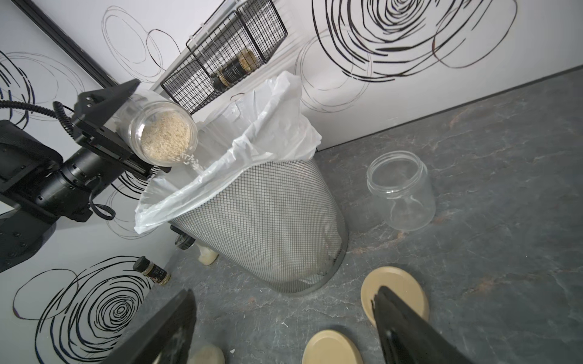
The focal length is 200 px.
**Question:** left/right + up/down from the tool axis to the open jar located at (164, 132)
Spell it out.
**Answer:** seventeen centimetres left, two centimetres up

**Question:** am I lined up on the white liner bag located at (268, 126) to within 3 centimetres
Answer yes or no.
**Answer:** no

**Question:** Robot self-check: advance 40 centimetres in gripper direction; still short of the white liner bag located at (268, 126)? Answer yes or no.
**Answer:** no

**Question:** The open jar located at (164, 132) — how far ahead of the fingertips along the approach axis? Spell it out.
**Answer:** twenty-one centimetres

**Question:** I need the distance from the fingertips to the bin located at (268, 220). Spell it out.
**Answer:** eighteen centimetres

